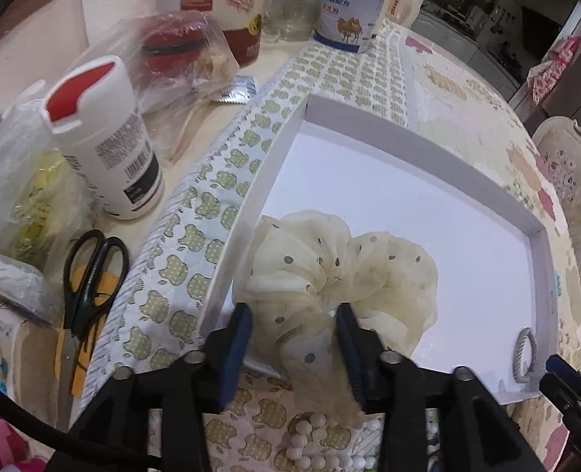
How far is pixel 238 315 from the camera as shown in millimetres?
101

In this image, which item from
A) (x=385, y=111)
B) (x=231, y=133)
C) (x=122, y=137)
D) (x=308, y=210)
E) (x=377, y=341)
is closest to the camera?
(x=377, y=341)

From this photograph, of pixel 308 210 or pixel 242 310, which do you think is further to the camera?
pixel 308 210

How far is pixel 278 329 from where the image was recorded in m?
0.108

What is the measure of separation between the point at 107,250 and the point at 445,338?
0.253 meters

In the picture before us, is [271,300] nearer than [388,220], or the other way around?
[271,300]

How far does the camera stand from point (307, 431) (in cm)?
11.6

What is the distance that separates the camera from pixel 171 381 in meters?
0.060

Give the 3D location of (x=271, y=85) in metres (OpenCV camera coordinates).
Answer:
(-0.022, -0.169, 0.246)

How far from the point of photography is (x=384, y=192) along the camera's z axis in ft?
0.651

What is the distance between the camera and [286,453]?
109 millimetres

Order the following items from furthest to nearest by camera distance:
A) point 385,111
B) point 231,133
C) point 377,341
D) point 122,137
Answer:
1. point 385,111
2. point 231,133
3. point 122,137
4. point 377,341

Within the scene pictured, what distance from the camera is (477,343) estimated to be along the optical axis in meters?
0.153

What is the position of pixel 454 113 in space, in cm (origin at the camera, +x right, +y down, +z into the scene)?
(26.2, -20.2, 30.8)

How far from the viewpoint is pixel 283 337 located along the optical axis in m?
0.106

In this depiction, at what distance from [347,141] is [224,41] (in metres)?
0.158

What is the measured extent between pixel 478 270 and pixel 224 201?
0.227 metres

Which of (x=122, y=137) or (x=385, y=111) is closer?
(x=122, y=137)

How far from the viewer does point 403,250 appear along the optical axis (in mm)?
144

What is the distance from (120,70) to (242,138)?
128 mm

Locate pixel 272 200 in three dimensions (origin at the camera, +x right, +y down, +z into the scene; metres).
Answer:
(-0.013, -0.025, 0.178)

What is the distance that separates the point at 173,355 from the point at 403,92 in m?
0.398
